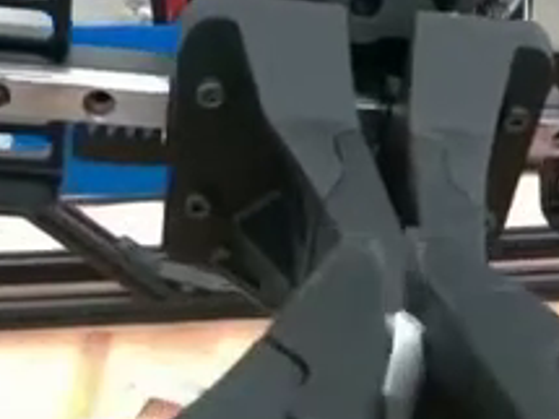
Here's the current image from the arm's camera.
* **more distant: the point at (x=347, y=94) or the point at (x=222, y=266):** The point at (x=222, y=266).
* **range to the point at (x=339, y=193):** 5.2 inches.
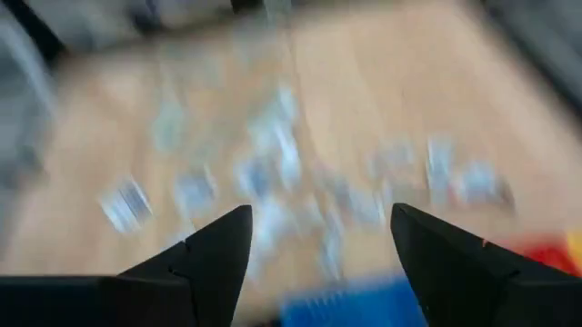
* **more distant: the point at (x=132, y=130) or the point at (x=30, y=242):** The point at (x=132, y=130).
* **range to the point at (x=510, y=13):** 16.4 inches.
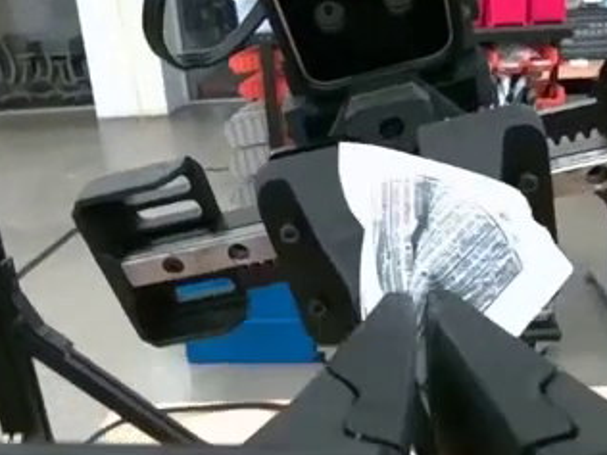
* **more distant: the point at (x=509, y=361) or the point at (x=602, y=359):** The point at (x=602, y=359).
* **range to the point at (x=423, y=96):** 6.6 inches.
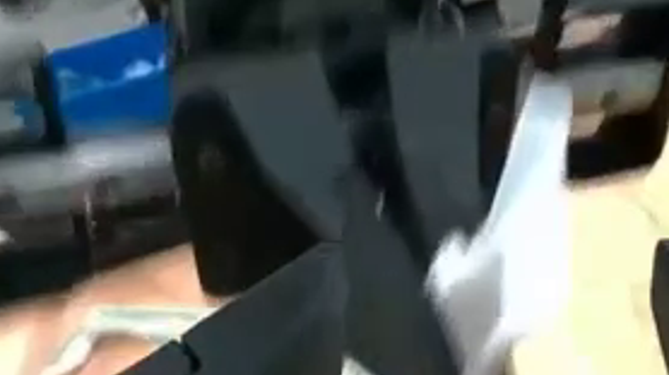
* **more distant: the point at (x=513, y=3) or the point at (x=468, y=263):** The point at (x=513, y=3).
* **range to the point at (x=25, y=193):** 6.6 inches.
